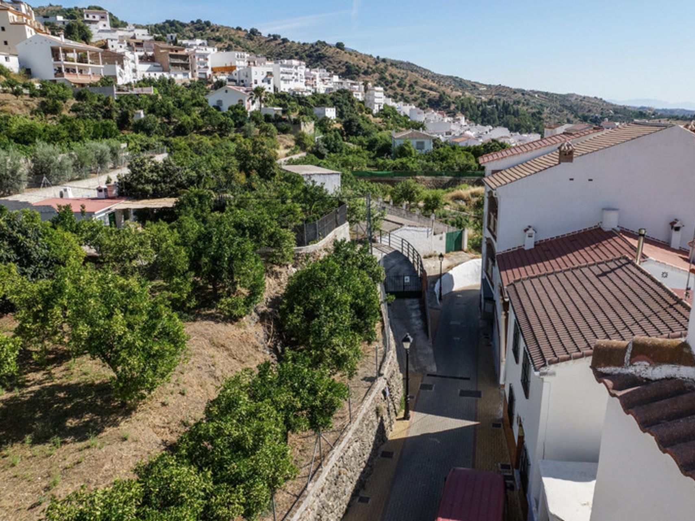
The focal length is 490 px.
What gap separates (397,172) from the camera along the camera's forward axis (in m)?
74.7

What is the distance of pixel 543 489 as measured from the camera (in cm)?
1210

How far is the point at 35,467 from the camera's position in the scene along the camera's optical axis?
12190mm

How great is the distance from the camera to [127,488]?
9.37 meters

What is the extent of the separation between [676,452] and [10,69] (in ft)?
308

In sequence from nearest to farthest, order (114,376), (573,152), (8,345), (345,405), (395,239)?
(8,345), (114,376), (345,405), (573,152), (395,239)

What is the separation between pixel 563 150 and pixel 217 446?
19.2 m

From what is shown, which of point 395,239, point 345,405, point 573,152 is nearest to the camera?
point 345,405

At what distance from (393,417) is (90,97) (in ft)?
221

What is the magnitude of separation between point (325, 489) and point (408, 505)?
3.37 metres

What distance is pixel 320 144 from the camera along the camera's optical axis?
258ft

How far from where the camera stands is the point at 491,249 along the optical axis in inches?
1050

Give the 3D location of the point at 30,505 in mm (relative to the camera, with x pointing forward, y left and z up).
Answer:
(11163, 6986, -5410)

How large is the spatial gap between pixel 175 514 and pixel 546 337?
9659 millimetres

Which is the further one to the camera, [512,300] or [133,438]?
[512,300]

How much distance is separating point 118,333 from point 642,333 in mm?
12859

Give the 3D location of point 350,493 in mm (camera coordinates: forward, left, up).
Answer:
(16678, -118, -7853)

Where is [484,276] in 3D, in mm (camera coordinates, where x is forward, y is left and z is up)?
(29483, -8234, -943)

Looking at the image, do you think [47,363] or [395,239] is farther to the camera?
[395,239]

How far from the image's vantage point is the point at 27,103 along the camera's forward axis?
62307mm

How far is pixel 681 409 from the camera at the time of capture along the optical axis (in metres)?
7.51

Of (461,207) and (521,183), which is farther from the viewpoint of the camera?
(461,207)

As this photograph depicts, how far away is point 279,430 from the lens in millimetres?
12252
